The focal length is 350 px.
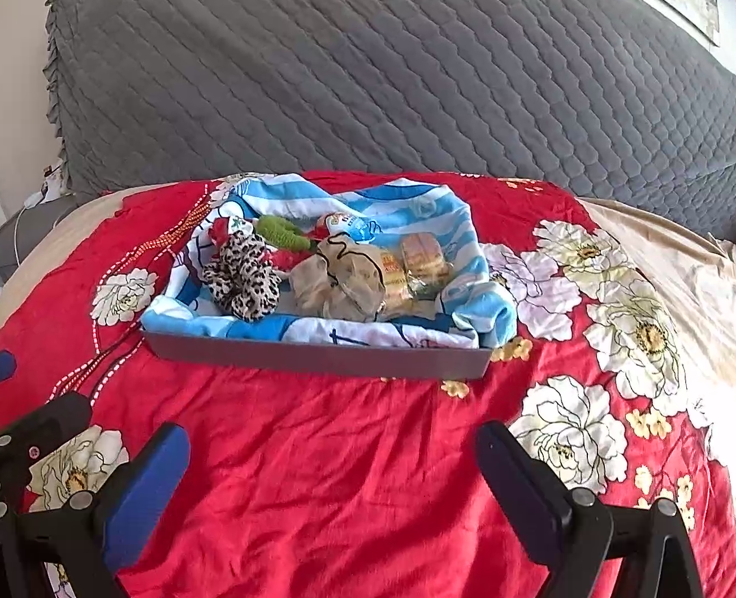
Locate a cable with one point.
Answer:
(16, 230)

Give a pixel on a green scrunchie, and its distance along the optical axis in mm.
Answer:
[284,231], 326 mm

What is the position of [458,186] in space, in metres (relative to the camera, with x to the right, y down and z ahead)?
(0.139, -0.172, 0.497)

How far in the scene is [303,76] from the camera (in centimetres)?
52.7

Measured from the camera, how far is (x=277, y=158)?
61.3cm

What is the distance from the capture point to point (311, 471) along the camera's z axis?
0.207m

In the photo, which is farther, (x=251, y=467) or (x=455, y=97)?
(x=455, y=97)

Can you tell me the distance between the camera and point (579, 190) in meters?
0.632

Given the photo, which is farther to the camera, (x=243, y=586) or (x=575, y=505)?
(x=243, y=586)

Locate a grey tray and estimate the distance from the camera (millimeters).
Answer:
[314,358], 259 millimeters

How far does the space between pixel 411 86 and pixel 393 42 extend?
0.302 feet

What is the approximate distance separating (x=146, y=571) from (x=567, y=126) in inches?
34.63

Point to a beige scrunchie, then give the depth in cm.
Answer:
[337, 282], 28.0 cm

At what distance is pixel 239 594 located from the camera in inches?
5.43

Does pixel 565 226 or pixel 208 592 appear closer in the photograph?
pixel 208 592

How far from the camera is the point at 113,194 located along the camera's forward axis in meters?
0.573

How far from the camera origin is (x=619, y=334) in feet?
0.919

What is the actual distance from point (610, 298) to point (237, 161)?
0.655 m

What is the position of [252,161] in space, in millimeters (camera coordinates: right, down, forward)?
(-218, -272, 613)

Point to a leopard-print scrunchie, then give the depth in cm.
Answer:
(241, 277), 27.2 cm

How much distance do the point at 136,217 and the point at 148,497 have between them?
525mm

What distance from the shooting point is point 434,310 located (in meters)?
0.315
